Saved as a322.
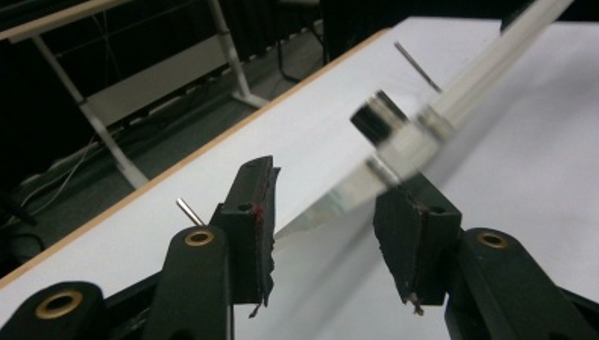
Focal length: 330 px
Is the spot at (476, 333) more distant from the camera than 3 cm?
Yep

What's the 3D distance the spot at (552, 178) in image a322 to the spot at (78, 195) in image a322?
181.3 cm

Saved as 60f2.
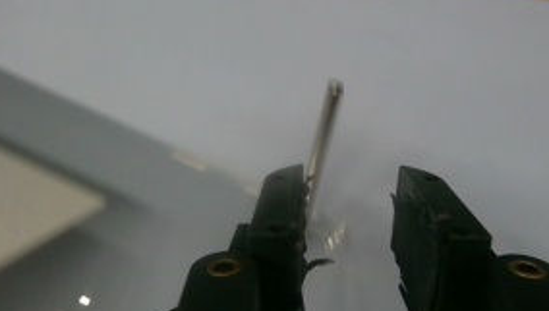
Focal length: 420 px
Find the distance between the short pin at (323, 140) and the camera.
21.2 cm

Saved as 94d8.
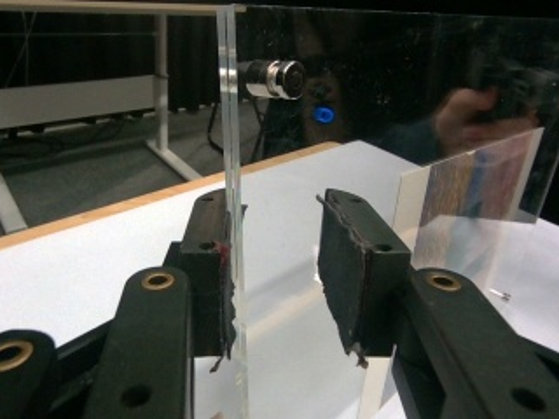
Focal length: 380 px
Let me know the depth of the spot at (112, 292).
31.4 cm

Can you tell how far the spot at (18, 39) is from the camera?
148.9 cm

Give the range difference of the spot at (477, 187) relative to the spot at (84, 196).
-129.3 cm

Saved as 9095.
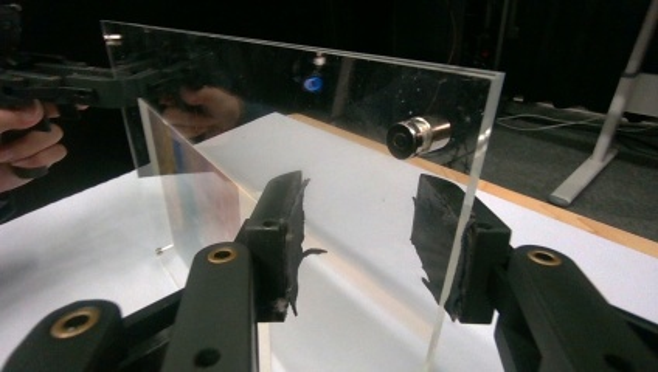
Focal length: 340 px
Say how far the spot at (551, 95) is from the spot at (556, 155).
48.9 cm

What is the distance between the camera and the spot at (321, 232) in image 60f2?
18.7 cm

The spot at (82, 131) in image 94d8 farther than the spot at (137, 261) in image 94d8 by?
165.5 cm

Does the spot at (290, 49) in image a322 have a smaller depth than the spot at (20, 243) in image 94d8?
Nope

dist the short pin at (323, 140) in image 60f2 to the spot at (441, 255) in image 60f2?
14.2 cm

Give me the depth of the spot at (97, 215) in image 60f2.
21.3 cm

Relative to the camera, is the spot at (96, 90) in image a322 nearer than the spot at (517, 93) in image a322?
Nope

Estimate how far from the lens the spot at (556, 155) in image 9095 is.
153.8 cm

